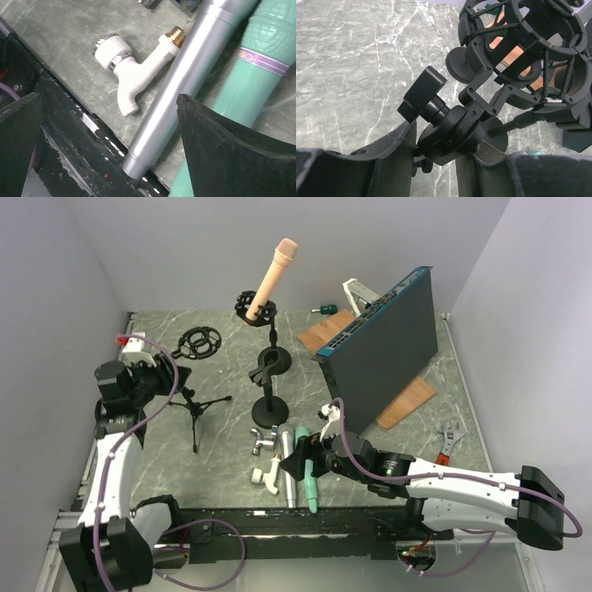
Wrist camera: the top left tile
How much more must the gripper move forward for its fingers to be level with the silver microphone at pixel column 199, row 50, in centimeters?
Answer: 7.3 cm.
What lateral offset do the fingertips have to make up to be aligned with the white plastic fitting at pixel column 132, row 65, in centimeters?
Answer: Best guess: 2.1 cm to the right.
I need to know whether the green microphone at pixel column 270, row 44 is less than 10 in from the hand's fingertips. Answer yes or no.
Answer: yes
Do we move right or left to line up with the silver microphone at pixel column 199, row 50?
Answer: right
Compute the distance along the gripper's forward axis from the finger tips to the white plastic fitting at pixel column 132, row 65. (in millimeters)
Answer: Looks like 94 mm.
